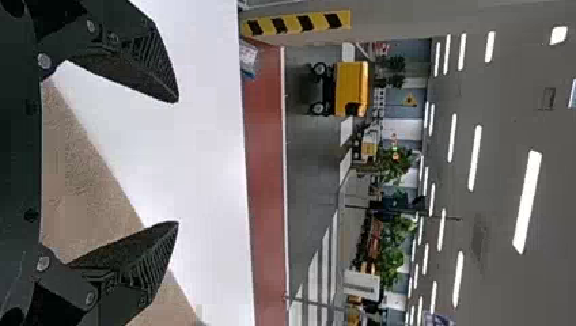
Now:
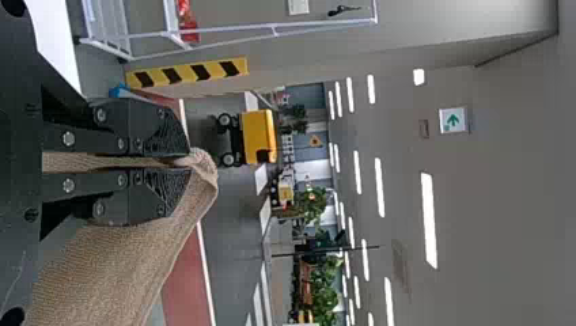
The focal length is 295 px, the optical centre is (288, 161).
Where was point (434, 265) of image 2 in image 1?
[519, 250]
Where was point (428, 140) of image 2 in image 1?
[550, 113]
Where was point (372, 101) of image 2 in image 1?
[488, 60]
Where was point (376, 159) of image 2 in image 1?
[478, 127]
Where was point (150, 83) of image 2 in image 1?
[259, 32]
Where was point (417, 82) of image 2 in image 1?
[554, 41]
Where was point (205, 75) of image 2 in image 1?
[309, 26]
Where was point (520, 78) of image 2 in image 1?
out of view
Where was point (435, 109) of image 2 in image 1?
[569, 77]
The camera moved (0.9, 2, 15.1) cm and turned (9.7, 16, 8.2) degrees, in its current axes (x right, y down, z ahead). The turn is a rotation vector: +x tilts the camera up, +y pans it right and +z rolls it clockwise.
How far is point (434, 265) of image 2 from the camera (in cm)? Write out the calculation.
Same point in image 1: (519, 250)
Lens distortion: small
Corrected for the turn = (519, 250) rotated by (-9.7, -16, -8.2) degrees = (428, 263)
Disparity in x = 428 - 434 = -6 px, too small to triangulate
Depth by eye ≈ 390.4 cm
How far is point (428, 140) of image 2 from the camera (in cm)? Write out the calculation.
Same point in image 1: (550, 113)
Lens distortion: small
Corrected for the turn = (550, 113) rotated by (-9.7, -16, -8.2) degrees = (422, 142)
Disparity in x = 422 - 428 = -6 px, too small to triangulate
Depth by eye ≈ 370.1 cm
